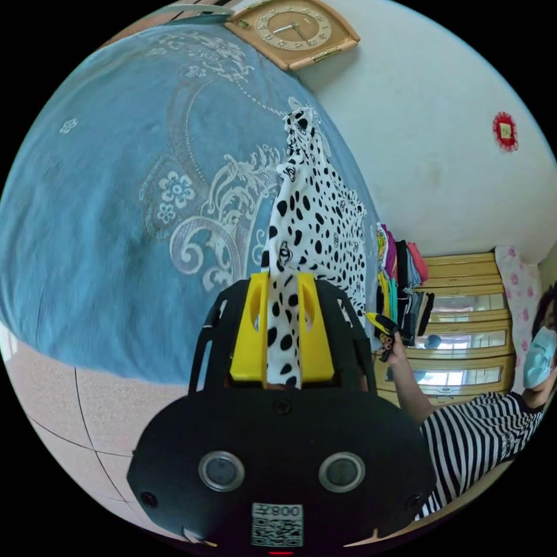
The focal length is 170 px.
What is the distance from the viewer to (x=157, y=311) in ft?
0.465

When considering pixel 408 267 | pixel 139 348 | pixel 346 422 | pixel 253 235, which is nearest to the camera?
pixel 346 422

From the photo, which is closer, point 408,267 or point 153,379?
point 153,379

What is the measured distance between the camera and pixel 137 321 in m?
0.124

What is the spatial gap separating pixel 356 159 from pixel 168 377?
128.7cm

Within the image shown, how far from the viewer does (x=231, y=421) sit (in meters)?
0.041

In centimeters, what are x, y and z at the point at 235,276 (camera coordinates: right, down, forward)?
(-5.8, -0.3, 22.0)

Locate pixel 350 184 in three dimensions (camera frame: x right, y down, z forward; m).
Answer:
(0.342, -0.452, 0.684)

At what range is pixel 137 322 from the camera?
12.4cm

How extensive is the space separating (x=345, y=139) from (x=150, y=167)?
3.500ft

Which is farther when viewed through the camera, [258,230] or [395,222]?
[395,222]

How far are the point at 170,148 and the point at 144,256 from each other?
0.464 feet

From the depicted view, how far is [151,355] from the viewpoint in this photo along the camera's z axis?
13.1 cm

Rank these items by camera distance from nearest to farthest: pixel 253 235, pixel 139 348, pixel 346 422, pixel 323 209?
pixel 346 422
pixel 139 348
pixel 253 235
pixel 323 209

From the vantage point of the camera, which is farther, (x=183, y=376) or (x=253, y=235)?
(x=253, y=235)

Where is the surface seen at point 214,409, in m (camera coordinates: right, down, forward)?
(-0.022, 0.045, 0.044)

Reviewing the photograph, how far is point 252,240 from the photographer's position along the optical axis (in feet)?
0.811

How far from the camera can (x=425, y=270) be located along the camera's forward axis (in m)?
1.209

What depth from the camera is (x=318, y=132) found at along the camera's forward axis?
0.484 m

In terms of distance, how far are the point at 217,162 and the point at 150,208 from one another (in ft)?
0.403

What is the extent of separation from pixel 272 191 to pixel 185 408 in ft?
1.039

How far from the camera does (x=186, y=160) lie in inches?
6.47

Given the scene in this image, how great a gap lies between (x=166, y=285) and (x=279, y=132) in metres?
0.410
